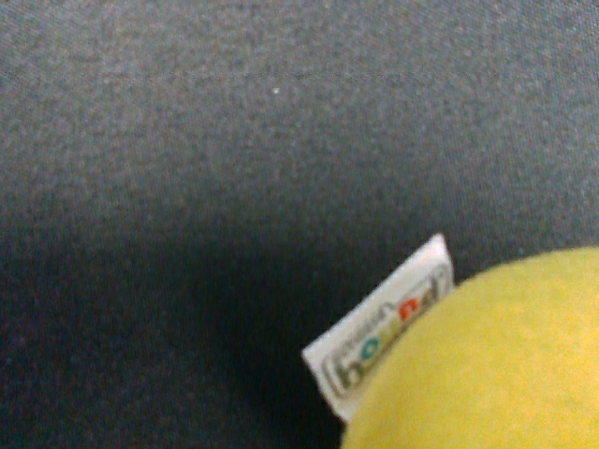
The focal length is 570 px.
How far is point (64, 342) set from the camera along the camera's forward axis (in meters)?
0.10

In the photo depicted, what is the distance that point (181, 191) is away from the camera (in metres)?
0.10

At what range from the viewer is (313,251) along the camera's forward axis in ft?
0.31

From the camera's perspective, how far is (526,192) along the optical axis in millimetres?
95

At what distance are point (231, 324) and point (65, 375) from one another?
2.9 centimetres

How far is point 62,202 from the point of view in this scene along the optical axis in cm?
9.6

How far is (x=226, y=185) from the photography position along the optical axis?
9.6 cm

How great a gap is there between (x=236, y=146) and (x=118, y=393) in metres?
0.05

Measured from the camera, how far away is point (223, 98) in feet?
0.31

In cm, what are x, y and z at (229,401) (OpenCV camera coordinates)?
(-1.2, 3.0, 9.6)

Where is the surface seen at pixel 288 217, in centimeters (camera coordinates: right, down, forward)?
(-0.2, -0.1, 9.6)

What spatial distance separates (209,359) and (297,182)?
33 millimetres

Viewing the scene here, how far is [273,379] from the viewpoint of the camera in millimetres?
96

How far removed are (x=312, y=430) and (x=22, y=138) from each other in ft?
0.23
